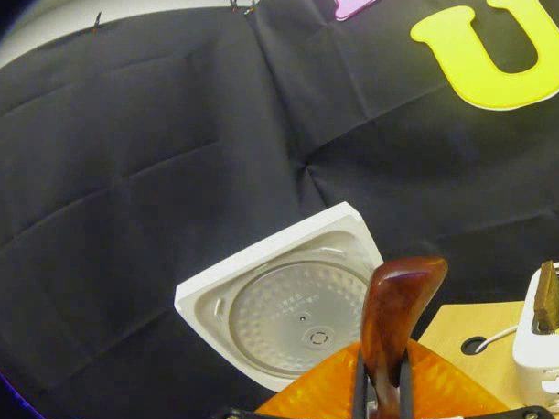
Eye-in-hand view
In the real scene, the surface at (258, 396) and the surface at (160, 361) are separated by 377 millimetres, point to point.
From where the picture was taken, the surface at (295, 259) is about 319 millimetres away.
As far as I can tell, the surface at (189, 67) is 995 millimetres from the camera.
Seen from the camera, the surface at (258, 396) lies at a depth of 876 millimetres.
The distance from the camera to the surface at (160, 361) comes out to 807 millimetres.
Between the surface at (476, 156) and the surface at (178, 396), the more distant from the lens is the surface at (178, 396).
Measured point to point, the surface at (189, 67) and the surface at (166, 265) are 812 millimetres apart.
